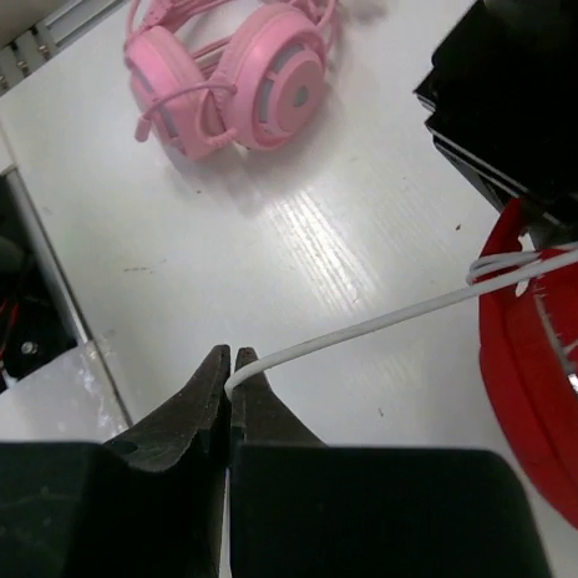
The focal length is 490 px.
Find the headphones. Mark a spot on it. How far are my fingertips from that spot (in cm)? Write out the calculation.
Where the fingertips would meet: at (233, 358), depth ≈ 14.9 cm
Headphones: at (248, 90), depth ≈ 33.9 cm
Ahead = object depth − fingertip depth = 33.9 − 14.9 = 19.0 cm
Right of the fingertips ≈ 0.3 cm
Down from the fingertips ≈ -16.2 cm
Total distance = √(ahead² + right² + down²) = √(19.0² + 0.3² + (-16.2)²) = 25.0 cm
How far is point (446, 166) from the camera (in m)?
0.384
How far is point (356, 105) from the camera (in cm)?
41.4
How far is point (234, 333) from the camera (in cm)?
40.0
